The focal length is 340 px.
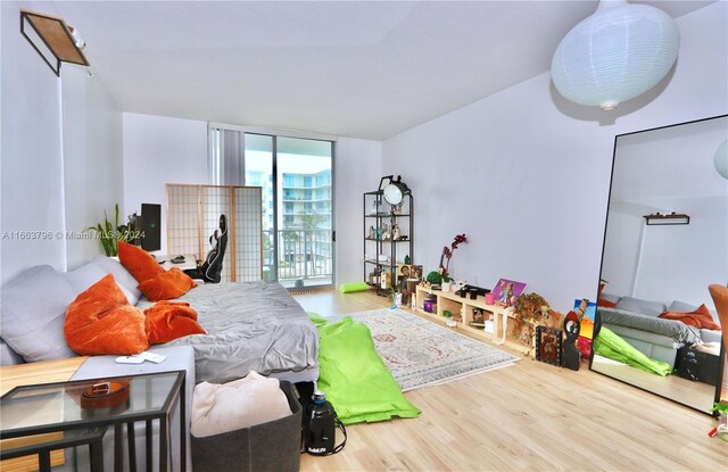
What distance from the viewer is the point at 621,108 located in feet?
8.93

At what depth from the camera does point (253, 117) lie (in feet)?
15.4

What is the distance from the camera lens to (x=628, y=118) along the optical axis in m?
2.69

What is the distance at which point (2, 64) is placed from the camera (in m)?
1.62

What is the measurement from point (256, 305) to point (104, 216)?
235 cm

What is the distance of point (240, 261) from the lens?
5.20 m

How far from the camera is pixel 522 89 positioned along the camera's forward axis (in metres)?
3.51

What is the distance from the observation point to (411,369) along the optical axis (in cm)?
273

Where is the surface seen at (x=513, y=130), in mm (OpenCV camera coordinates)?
(1608, -1137, 3637)

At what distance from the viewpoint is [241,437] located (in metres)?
1.42

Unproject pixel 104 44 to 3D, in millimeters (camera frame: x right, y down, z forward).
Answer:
(-2104, -1547, 2738)

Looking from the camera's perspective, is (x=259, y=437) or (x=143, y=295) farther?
(x=143, y=295)

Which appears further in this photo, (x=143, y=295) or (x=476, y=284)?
(x=476, y=284)

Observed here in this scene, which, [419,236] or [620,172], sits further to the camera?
[419,236]

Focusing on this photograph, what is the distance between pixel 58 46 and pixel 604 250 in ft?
13.5

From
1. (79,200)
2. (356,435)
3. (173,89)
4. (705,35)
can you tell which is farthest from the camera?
(173,89)

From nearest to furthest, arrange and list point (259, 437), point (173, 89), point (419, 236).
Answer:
point (259, 437) → point (173, 89) → point (419, 236)

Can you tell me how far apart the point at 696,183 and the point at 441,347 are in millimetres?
2256

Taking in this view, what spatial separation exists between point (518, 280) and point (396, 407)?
216cm

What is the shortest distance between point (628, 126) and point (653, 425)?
214 centimetres

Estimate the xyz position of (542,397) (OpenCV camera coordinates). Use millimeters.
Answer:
(1227, 1114, 2332)

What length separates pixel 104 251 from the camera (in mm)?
3641

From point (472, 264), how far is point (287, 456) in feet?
10.6
